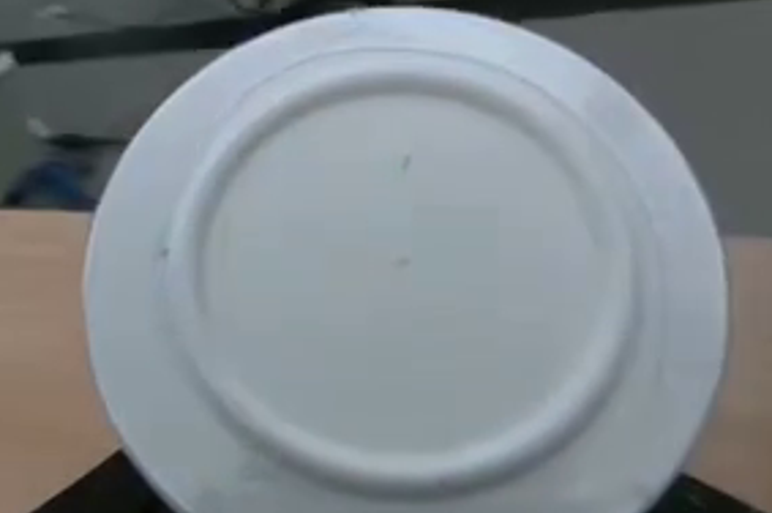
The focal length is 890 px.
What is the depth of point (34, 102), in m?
1.775
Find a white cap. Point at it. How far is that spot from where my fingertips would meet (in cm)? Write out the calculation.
Where the fingertips would meet: pixel (372, 456), depth ≈ 10.9 cm
White cap: pixel (405, 257), depth ≈ 6.1 cm
Ahead = object depth − fingertip depth = 6.1 − 10.9 = -4.8 cm
Right of the fingertips ≈ -0.2 cm
Down from the fingertips ≈ -2.2 cm
Total distance = √(ahead² + right² + down²) = √((-4.8)² + (-0.2)² + (-2.2)²) = 5.3 cm
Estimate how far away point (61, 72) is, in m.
1.792
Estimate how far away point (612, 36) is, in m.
1.434
